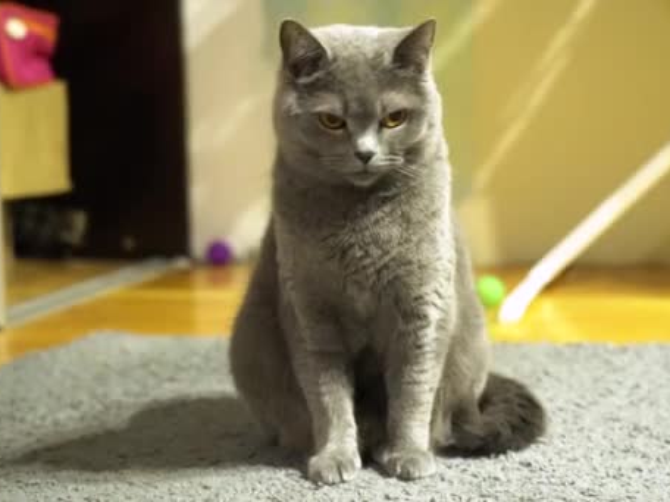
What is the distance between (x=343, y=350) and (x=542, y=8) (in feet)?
5.45

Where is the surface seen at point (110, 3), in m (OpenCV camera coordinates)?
(-0.66, -0.73, 2.64)

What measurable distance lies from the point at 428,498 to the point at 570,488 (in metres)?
0.17

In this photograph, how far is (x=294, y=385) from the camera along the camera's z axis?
1.16 m

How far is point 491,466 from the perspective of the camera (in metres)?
1.10

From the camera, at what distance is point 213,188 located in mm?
2718

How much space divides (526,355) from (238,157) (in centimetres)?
132

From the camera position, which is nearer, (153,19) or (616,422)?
(616,422)

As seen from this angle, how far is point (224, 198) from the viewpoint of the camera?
8.91 ft

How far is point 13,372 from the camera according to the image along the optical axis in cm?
160

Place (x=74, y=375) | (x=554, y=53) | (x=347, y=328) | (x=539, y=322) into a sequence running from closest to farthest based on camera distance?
(x=347, y=328), (x=74, y=375), (x=539, y=322), (x=554, y=53)

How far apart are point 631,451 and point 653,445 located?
40 mm

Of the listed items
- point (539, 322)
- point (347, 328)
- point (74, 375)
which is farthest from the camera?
point (539, 322)

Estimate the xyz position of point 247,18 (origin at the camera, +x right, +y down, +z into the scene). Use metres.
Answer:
(-0.26, -0.69, 2.61)

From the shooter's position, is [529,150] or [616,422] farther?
[529,150]

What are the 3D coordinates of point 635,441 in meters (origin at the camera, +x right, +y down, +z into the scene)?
(0.41, 0.26, 1.18)

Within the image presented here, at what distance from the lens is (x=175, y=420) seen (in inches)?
53.4

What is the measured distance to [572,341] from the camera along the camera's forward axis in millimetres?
1745

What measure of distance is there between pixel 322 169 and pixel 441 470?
0.40 meters

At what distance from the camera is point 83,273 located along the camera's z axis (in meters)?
2.61

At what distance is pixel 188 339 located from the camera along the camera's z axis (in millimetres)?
1840

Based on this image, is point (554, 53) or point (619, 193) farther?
point (554, 53)

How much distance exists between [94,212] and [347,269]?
74.1 inches
